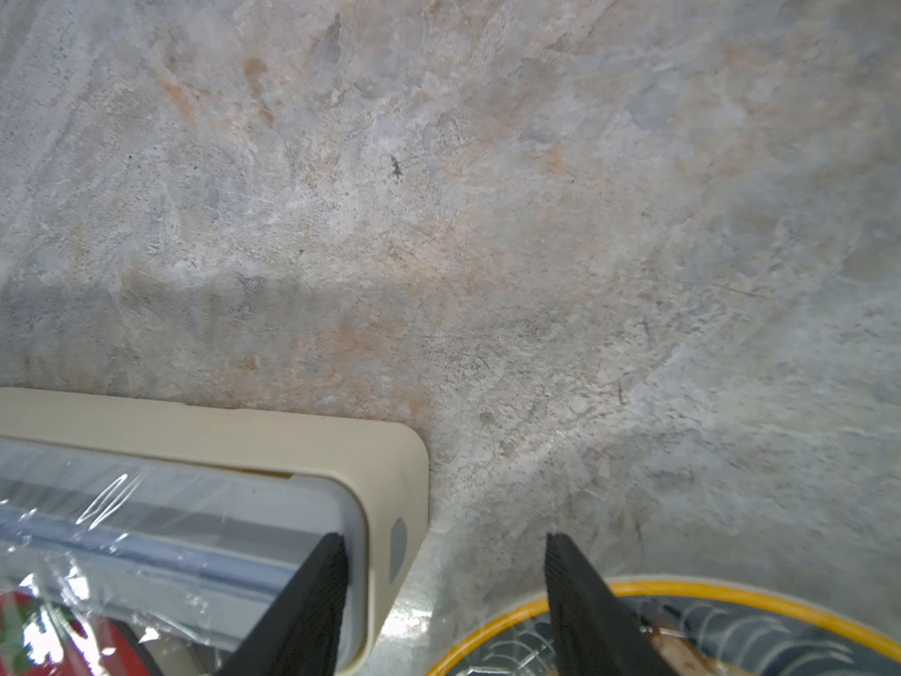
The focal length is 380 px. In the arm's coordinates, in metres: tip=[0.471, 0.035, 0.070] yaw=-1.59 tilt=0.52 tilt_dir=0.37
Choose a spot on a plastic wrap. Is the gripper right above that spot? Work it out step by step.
Plastic wrap: at (101, 555)
Spot straight below the gripper: (488, 473)
Offset right in the picture ≈ -0.108 m
Offset up in the picture ≈ -0.011 m
Picture right, in the arm's axes = (cos(yaw), sin(yaw)) = (cos(-1.59), sin(-1.59)) = (-0.019, -1.000)
Picture up, in the arm's axes = (-sin(yaw), cos(yaw)) = (1.000, -0.019)
Move = offset right × picture right + offset up × picture up = -0.108 × (-0.019, -1.000) + (-0.011) × (1.000, -0.019) = (-0.009, 0.108) m
Target = tip + move = (0.471, 0.035) + (-0.009, 0.108) = (0.462, 0.143) m
Length of the move = √((-0.009)² + 0.108²) = 0.108 m
Lined up (within 0.02 m)? 0.108 ≥ 0.02, so no
